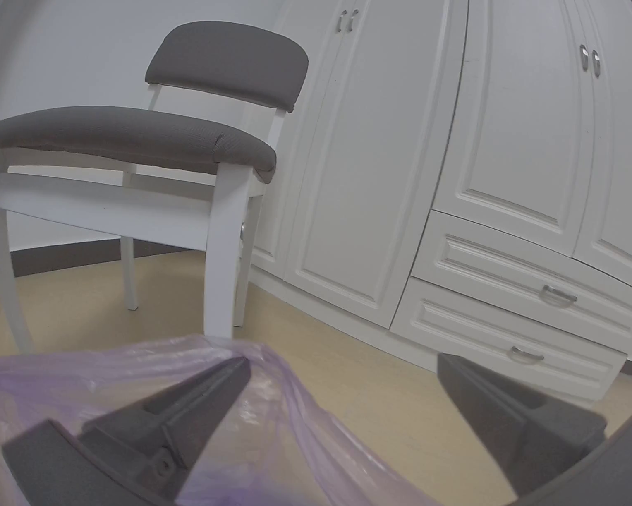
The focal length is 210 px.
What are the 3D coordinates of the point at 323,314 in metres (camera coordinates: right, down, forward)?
(0.023, 0.210, 0.716)

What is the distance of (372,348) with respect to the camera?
24.66 inches

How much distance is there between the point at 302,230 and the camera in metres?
0.699

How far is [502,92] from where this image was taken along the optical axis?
0.339m

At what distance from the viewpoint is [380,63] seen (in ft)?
1.604

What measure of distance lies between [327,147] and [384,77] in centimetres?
27.5

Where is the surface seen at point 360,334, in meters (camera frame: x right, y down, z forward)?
(0.141, 0.261, 0.653)

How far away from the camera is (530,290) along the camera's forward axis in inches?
14.38

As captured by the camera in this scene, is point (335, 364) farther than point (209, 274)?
Yes

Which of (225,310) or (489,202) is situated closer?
(225,310)

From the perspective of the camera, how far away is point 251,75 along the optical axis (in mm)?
396

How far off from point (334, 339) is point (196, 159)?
2.061ft

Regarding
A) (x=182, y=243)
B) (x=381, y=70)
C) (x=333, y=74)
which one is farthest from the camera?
(x=333, y=74)

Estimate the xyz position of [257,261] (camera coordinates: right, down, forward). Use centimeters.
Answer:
(-22.6, 3.2, 82.5)

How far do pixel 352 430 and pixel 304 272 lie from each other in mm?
485

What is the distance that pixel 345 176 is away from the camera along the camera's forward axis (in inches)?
23.57

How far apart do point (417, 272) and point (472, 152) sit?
341 mm

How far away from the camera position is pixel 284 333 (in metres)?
0.623

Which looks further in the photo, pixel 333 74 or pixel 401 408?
pixel 333 74

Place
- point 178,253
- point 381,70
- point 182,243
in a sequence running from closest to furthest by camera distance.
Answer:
point 182,243, point 381,70, point 178,253

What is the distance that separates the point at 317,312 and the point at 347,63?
839 mm

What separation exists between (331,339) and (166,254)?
85.7 centimetres

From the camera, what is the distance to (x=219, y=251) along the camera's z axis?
0.535ft
